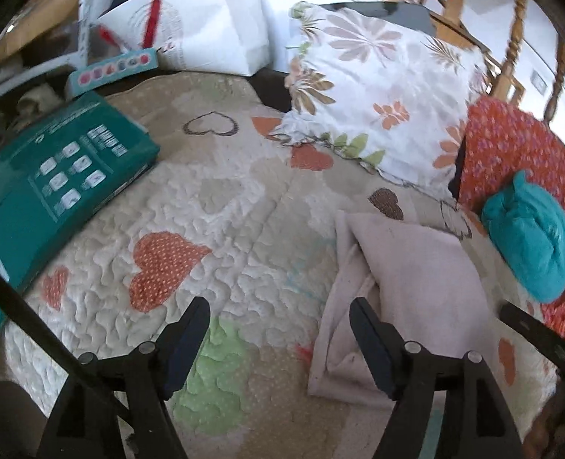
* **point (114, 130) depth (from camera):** 9.4 inches
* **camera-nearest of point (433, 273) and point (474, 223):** Point (433, 273)
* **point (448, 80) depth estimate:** 12.6 inches
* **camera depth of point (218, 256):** 8.9 inches
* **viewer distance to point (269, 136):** 16.7 inches
